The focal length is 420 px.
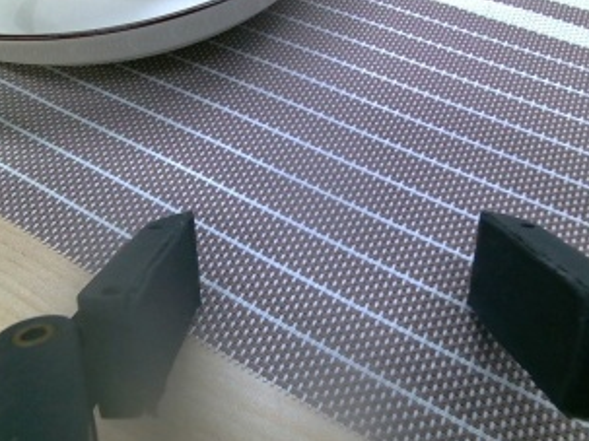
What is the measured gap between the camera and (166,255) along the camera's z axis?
7.5 cm

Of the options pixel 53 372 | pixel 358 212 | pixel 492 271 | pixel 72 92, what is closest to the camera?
pixel 53 372

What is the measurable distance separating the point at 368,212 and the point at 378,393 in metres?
0.047

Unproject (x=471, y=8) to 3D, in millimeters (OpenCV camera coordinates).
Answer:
(69, -83, 162)

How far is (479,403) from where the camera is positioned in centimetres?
9.4

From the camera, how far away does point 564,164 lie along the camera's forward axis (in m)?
0.125

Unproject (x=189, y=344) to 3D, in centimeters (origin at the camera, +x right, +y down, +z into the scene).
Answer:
(-2.5, 3.0, 10.2)

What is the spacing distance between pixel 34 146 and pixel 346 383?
11.7 centimetres

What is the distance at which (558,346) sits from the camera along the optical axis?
0.218 ft

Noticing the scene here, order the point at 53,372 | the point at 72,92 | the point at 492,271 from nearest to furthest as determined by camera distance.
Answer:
the point at 53,372
the point at 492,271
the point at 72,92

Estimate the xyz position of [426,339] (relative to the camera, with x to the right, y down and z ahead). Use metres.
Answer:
(0.032, 0.028, 0.101)

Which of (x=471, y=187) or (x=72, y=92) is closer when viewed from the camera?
(x=471, y=187)

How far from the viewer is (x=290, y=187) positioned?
0.123 metres

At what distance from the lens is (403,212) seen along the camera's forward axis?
0.387ft

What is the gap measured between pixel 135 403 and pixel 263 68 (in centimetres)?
11.6

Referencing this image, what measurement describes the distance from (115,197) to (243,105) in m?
0.050

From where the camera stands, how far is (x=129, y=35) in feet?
0.364

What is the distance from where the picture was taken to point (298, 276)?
0.359 feet

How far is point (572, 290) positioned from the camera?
6.3 cm

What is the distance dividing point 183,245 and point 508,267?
0.203 feet

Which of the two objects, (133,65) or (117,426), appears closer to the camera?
(117,426)

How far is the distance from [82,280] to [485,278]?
0.097 metres

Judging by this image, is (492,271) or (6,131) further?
(6,131)
